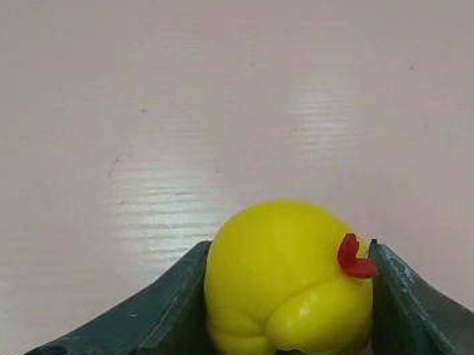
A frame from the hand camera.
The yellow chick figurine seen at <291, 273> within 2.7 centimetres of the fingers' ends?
Nope
